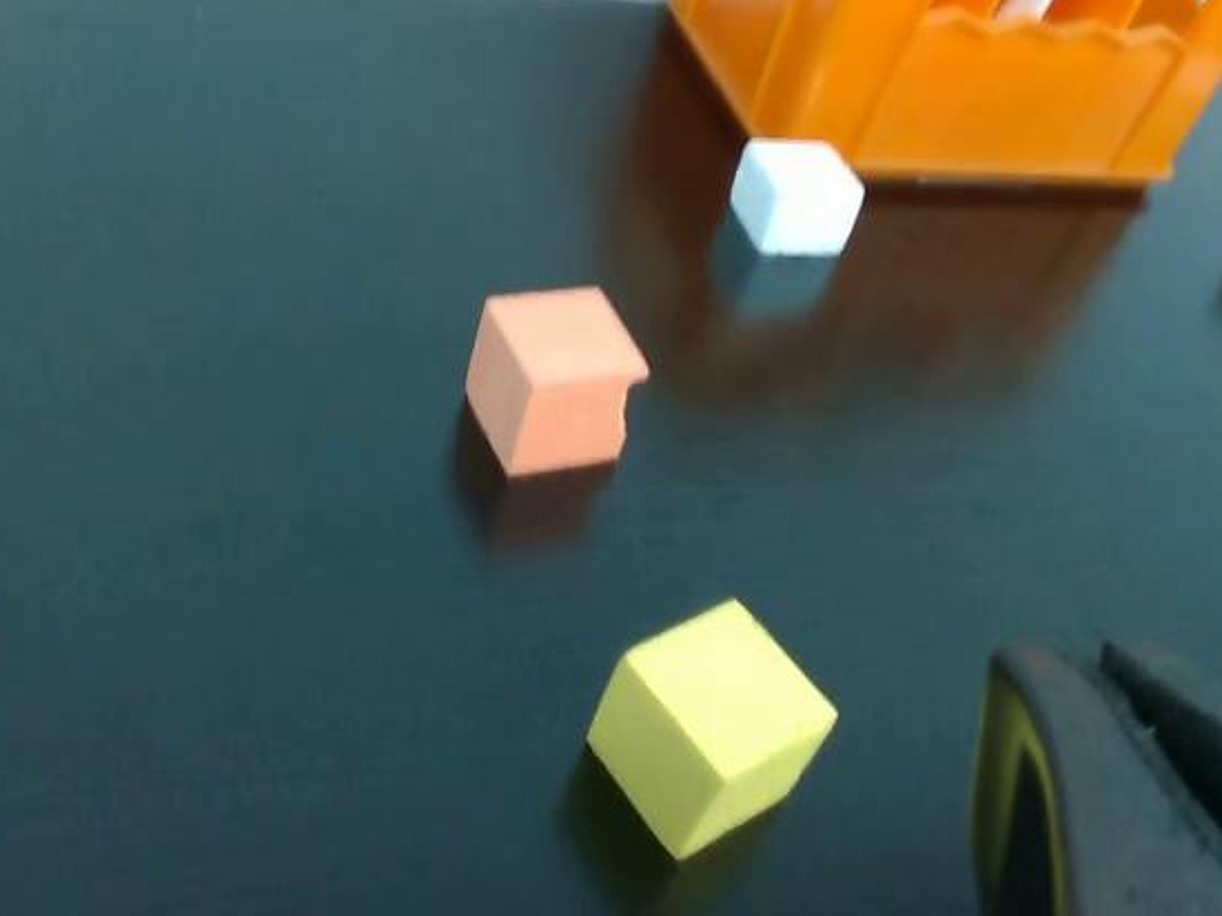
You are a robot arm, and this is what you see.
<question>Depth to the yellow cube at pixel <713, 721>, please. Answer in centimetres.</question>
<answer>29.5 cm</answer>
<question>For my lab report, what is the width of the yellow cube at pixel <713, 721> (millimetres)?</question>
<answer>50 mm</answer>
